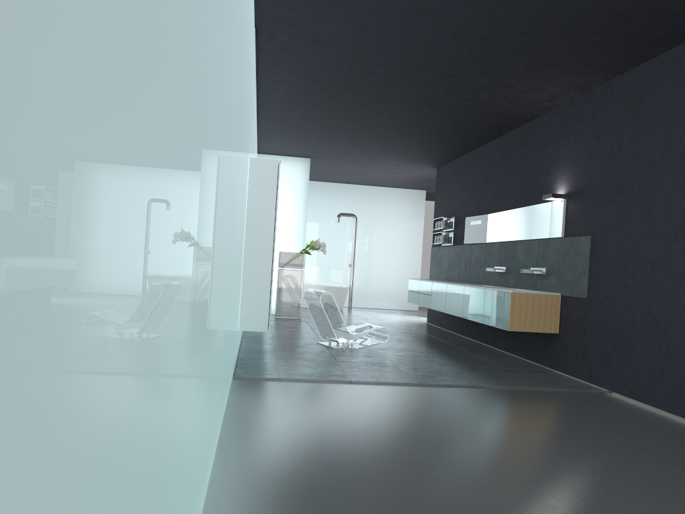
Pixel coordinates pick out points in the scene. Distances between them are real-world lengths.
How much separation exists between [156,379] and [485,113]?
882 centimetres

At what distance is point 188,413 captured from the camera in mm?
2006

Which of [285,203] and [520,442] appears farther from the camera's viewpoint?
[285,203]

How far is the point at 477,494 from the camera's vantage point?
11.5ft

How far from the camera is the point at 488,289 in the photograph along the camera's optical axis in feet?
29.2

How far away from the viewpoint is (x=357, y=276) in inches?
718

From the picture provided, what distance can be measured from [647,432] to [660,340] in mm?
1302

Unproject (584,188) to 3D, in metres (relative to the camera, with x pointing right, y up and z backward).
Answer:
(3.19, 1.07, -7.82)

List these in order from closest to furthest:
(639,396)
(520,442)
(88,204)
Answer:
(88,204)
(520,442)
(639,396)

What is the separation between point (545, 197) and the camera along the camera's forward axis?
333 inches

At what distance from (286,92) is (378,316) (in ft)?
25.7

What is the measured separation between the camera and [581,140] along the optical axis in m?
7.96

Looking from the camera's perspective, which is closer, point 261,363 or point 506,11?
point 506,11

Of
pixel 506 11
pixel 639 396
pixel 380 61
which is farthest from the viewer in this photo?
pixel 380 61

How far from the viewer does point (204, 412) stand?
2.72 m

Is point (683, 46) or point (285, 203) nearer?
point (683, 46)

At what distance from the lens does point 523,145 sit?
975 centimetres

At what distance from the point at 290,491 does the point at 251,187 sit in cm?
487

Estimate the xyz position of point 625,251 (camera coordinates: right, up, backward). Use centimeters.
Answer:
(327, 21, -685)

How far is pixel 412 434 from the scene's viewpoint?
15.4ft

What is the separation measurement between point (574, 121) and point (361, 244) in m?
10.5

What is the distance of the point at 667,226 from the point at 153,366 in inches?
246

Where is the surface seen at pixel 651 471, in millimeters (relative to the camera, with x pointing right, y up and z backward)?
(2157, -1408, -4144)
